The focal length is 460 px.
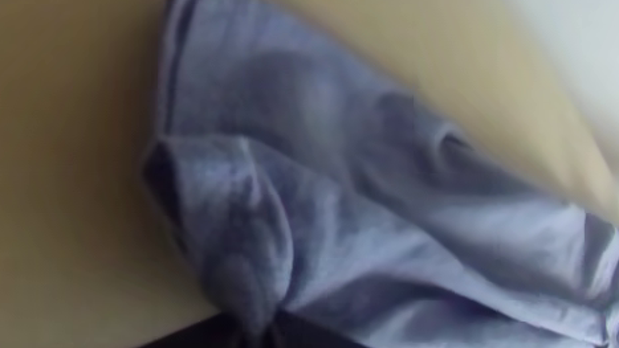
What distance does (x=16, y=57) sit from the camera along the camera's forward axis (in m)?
0.12

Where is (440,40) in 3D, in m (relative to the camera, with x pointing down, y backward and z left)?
(-0.081, -0.262, -0.081)

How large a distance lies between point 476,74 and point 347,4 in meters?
0.12

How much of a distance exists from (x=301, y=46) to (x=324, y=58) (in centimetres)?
1.1

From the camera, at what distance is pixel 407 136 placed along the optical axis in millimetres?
200

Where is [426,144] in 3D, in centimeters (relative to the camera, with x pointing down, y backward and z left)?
(-1.4, -20.5, -5.4)

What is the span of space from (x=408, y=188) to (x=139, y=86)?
0.386 feet

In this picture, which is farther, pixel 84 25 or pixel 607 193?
pixel 607 193

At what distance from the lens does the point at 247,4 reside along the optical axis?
0.527ft

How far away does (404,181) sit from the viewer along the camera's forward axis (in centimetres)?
19.4

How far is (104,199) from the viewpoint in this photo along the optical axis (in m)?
0.13

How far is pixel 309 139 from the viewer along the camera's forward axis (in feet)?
0.53

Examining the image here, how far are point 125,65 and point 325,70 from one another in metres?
0.08

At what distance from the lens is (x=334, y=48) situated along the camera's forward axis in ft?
0.61

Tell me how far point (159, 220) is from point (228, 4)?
0.08 metres

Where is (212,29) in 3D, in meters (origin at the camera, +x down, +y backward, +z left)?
(-0.050, -0.150, 0.032)

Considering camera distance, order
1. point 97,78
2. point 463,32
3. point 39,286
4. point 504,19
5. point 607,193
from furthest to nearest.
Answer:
point 607,193, point 504,19, point 463,32, point 97,78, point 39,286

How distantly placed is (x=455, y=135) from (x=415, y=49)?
0.178 feet

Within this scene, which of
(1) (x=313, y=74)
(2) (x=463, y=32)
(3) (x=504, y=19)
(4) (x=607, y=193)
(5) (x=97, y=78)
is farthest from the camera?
(4) (x=607, y=193)

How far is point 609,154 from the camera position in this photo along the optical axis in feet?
2.17

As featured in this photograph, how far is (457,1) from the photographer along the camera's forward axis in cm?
28.7

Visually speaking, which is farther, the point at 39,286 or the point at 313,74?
the point at 313,74

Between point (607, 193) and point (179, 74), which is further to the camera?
point (607, 193)
